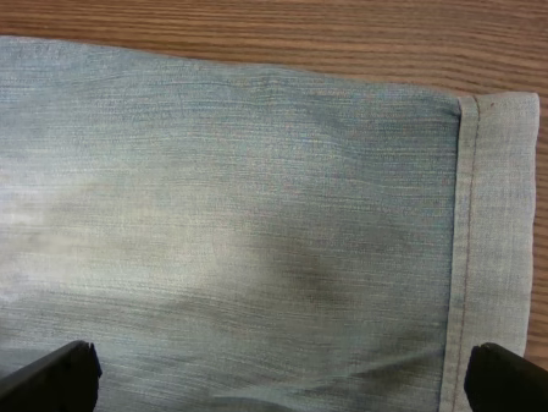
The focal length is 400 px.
Query: how far till the fingertips are even with the cuffed hem at (499,246)
[meters]
Result: About 0.10 m
Query: Tell me whether the cuffed hem at (499,246) sits left of the fingers. Return a boolean.
Result: False
